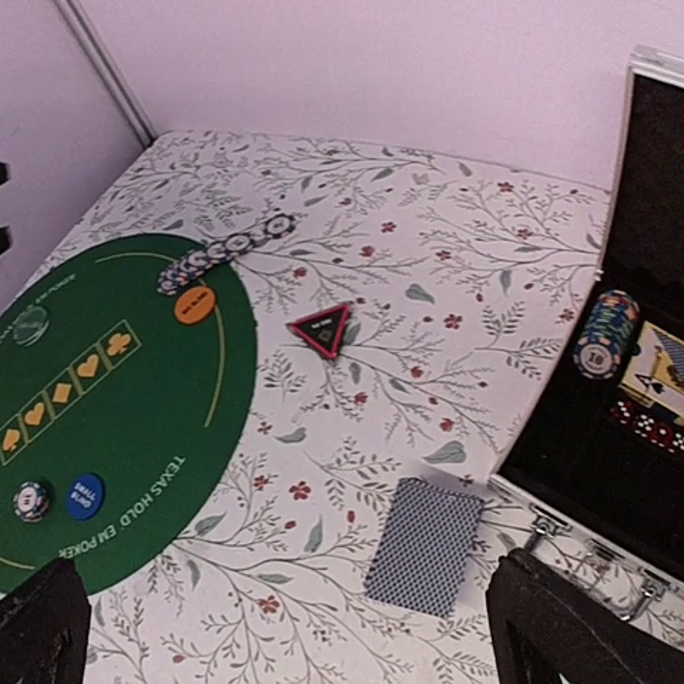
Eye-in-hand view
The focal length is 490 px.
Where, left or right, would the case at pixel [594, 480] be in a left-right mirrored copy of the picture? left
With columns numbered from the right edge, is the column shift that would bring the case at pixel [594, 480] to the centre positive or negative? positive
